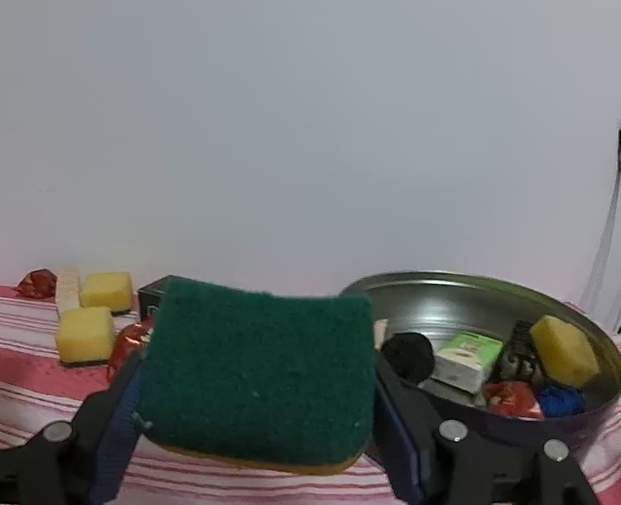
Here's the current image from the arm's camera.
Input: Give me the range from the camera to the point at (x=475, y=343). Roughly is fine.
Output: 0.33 m, roughly.
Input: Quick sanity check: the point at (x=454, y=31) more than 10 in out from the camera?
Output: Yes
